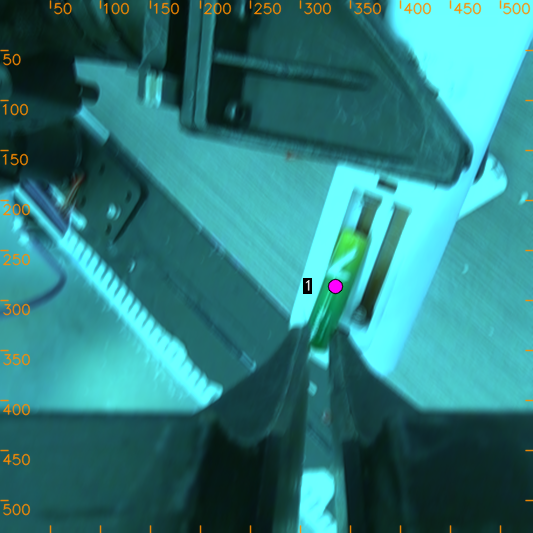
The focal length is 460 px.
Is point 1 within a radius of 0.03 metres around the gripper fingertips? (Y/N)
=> Y
